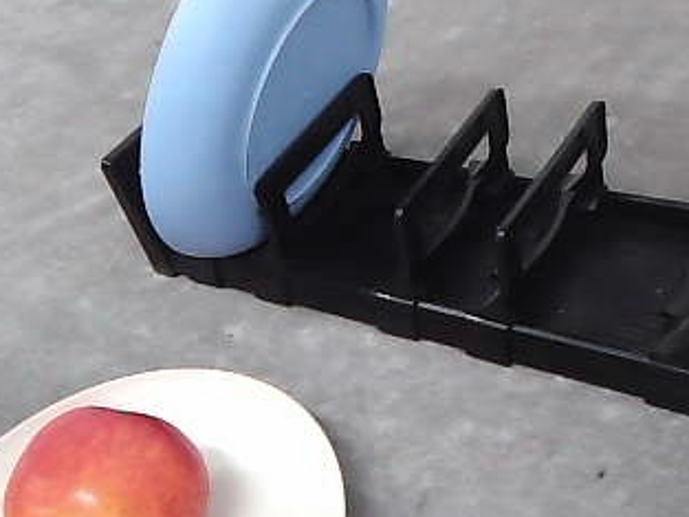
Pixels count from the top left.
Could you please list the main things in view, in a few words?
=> Blue plate, black rack, red fruit, white plate, grey surface
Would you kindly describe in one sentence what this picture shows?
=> A blue dish stands upright in a black slotted rack on a grey surface, with a reddish fruit on a white plate in the foreground.
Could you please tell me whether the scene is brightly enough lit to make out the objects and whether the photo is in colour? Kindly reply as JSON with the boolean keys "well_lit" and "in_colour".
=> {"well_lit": true, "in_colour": true}
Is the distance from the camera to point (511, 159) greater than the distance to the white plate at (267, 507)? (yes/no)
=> yes
